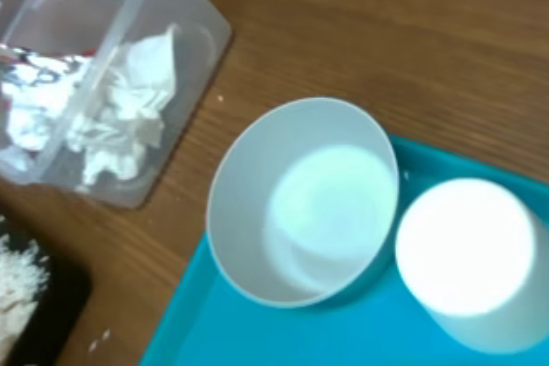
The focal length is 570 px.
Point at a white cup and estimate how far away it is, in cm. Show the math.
Pixel: (483, 269)
Edge pixels: (433, 316), (534, 215)
Apparent span = √((534 − 433)² + (316 − 215)²) = 143 px
Physical span ≈ 5.6 cm
Distance from the camera = focal length × physical span ÷ apparent span = 570 × 5.6 ÷ 143 = 22.3 cm
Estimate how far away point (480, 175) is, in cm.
31.0
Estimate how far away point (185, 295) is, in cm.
36.9
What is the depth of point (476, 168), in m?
0.309
